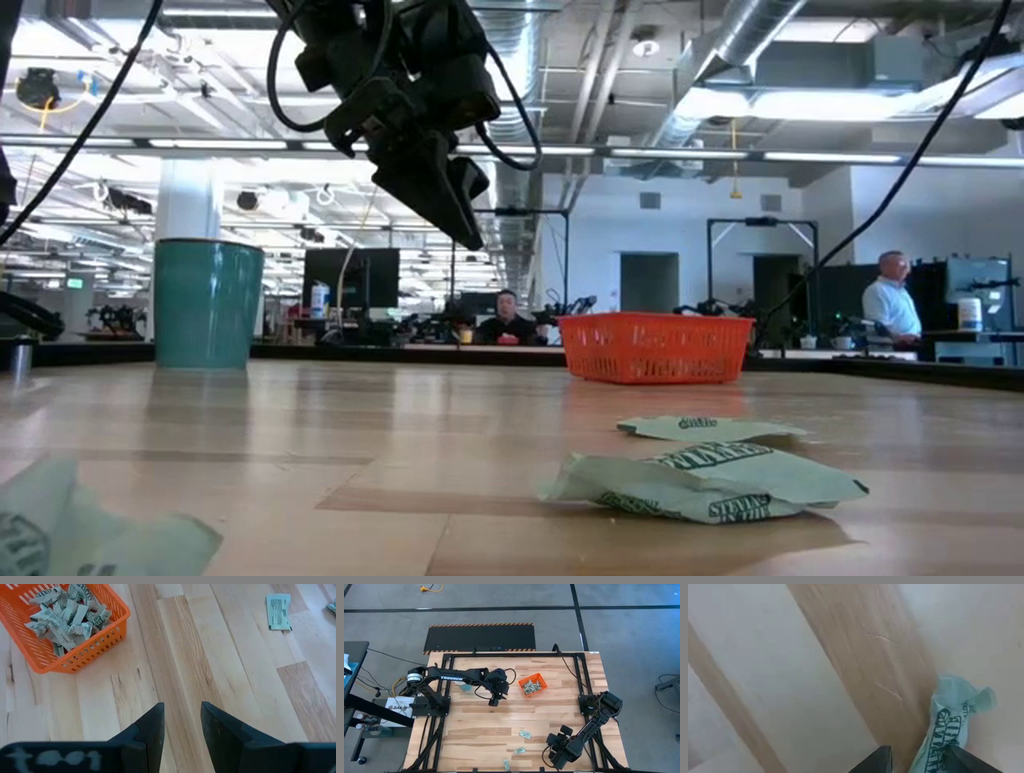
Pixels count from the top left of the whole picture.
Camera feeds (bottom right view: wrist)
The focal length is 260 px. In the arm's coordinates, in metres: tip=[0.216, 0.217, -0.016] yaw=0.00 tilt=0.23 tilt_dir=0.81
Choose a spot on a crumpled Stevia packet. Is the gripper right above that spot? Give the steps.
Crumpled Stevia packet: pixel (945, 738)
Spot straight below the gripper: (918, 755)
Gap right in the picture ≈ 0.009 m
Gap up in the picture ≈ 0.008 m
Picture right, in the arm's axes = (cos(yaw), sin(yaw)) = (cos(0.00), sin(0.00)) = (1.000, 0.000)
Picture up, in the arm's axes = (-sin(yaw), cos(yaw)) = (0.000, 1.000)
Move = gap right × picture right + gap up × picture up = 0.009 × (1.000, 0.000) + 0.008 × (0.000, 1.000) = (0.009, 0.008) m
Target = tip + move = (0.216, 0.217) + (0.009, 0.008) = (0.225, 0.225) m
Length of the move = √(0.009² + 0.008²) = 0.012 m
Lined up (within 0.02 m)? 0.012 < 0.02, so yes
